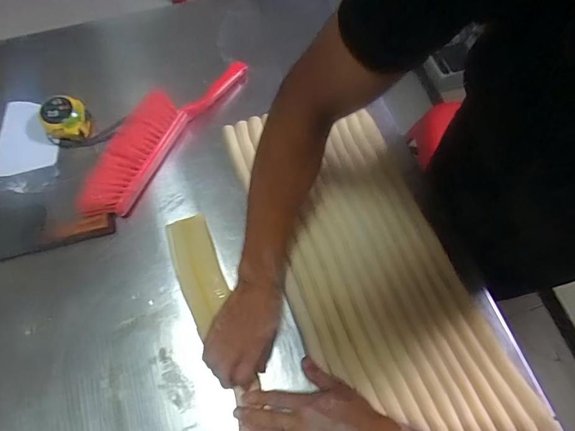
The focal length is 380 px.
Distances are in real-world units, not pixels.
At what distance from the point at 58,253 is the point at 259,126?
1.278ft

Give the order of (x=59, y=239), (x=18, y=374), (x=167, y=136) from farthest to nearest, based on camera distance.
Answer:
(x=167, y=136), (x=59, y=239), (x=18, y=374)

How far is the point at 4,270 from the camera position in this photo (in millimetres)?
598

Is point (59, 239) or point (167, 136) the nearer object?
point (59, 239)

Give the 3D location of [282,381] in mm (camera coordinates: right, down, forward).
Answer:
(-8, 238, 555)

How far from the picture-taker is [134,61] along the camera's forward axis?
0.83m

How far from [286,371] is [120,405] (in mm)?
236

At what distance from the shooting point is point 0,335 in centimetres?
55.7

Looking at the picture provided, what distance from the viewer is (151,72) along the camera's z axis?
0.88 meters

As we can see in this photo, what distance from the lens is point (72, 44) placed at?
74.6 cm

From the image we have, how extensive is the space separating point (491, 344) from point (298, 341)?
0.30 m

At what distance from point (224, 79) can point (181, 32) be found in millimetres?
239

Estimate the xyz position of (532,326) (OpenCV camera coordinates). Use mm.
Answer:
(932, 424, 1464)

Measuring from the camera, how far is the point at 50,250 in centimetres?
60.5

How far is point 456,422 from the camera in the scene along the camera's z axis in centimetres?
51.9

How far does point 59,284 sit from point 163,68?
53.4 cm

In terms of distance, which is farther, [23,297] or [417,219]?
[417,219]

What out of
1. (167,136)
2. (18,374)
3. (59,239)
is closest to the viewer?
(18,374)

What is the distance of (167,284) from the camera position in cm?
60.2

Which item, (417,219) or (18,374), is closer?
(18,374)

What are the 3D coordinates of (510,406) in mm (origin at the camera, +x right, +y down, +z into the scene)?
(316, 271, 546)

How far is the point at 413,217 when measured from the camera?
2.249 ft

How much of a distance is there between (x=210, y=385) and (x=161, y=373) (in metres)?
0.08
